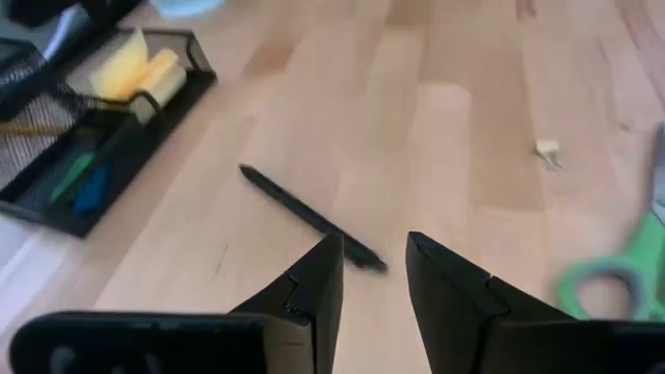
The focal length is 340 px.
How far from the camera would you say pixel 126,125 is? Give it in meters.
0.277 meters, roughly.
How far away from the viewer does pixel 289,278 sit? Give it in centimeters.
Looks like 7.2 centimeters.
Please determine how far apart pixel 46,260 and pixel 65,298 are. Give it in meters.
~0.044 meters
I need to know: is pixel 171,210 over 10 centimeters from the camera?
yes
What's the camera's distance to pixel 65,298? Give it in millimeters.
233 millimeters or so.
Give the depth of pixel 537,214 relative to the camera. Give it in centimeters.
22.4 centimeters.
